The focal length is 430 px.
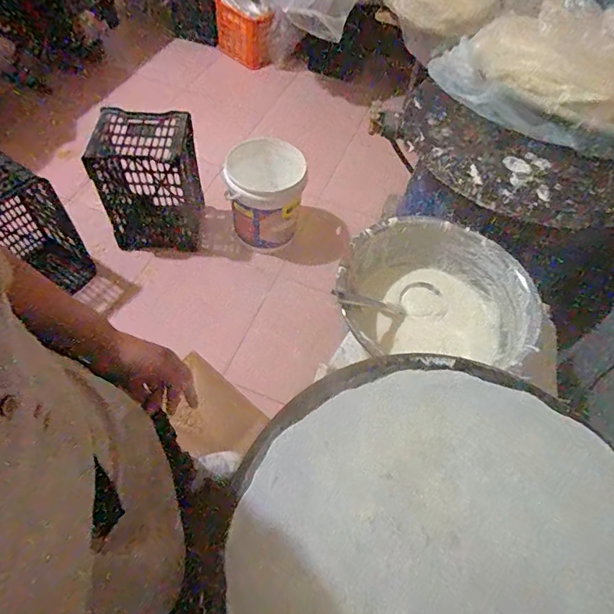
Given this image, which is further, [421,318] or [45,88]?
[45,88]

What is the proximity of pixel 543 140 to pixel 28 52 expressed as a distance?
2.264 meters

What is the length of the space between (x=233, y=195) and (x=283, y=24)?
1.336 m

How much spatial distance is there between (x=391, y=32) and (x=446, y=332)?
180.3cm

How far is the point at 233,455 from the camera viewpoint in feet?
4.149

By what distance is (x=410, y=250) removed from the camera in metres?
1.060

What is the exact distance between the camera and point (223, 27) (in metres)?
2.408

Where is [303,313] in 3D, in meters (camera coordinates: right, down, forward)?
(-0.013, 0.028, 1.738)

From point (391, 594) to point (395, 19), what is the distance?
2.346 meters

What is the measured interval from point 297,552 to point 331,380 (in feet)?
0.689

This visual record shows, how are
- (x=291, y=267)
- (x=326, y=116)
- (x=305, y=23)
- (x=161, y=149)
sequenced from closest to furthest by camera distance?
1. (x=161, y=149)
2. (x=291, y=267)
3. (x=305, y=23)
4. (x=326, y=116)

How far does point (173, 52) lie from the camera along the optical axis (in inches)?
96.42

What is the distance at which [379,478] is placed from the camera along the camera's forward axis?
0.509m

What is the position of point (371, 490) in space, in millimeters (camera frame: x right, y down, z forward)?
(76, 215, 500)

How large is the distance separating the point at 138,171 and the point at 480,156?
3.465 feet

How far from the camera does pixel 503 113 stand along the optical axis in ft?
3.533

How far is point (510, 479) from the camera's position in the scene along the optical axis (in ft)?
1.696

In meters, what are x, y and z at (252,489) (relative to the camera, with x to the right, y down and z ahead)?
(-0.063, 0.212, 0.494)

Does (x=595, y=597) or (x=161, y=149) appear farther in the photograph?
(x=161, y=149)

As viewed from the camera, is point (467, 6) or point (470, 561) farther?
point (467, 6)

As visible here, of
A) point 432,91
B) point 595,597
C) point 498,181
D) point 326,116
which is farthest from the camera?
point 326,116

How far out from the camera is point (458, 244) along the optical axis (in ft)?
3.272

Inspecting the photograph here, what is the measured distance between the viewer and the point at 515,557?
46.9 centimetres
